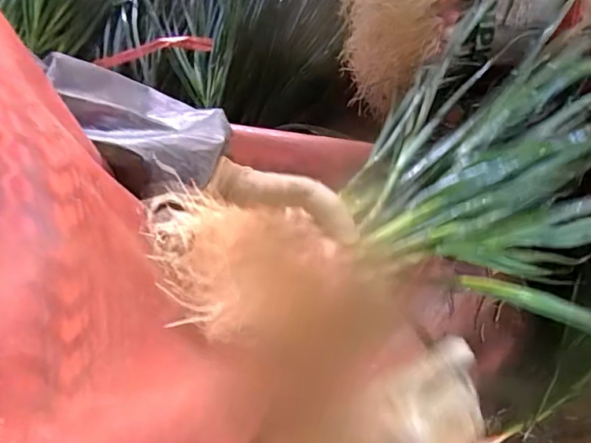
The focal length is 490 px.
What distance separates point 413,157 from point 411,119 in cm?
5.2

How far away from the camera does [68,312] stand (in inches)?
7.69

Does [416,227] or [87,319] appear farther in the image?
[416,227]

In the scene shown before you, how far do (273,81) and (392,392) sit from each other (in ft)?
1.876

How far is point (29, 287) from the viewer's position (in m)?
0.182

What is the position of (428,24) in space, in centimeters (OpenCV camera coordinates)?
(15.3, -22.1, 55.6)

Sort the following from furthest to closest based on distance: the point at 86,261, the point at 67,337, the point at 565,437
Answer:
the point at 565,437
the point at 86,261
the point at 67,337

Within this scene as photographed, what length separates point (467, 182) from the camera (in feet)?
1.144

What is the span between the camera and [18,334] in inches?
6.77

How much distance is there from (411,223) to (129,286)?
183mm

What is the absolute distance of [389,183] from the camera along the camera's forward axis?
37.6cm

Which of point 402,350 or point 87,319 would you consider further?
point 402,350

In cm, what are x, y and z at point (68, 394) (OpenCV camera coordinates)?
(-8.0, 6.3, 18.4)

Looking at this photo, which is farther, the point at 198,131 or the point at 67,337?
the point at 198,131

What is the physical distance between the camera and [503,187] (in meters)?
0.354

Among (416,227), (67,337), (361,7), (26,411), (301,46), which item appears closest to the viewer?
(26,411)

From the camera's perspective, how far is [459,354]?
29.2cm

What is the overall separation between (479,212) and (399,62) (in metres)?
0.286

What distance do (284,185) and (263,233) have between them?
57 mm

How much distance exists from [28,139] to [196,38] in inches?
22.87

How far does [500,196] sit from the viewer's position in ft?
1.147

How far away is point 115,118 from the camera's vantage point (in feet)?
1.180

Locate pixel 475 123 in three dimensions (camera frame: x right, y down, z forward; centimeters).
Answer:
(15.1, -8.1, 39.8)
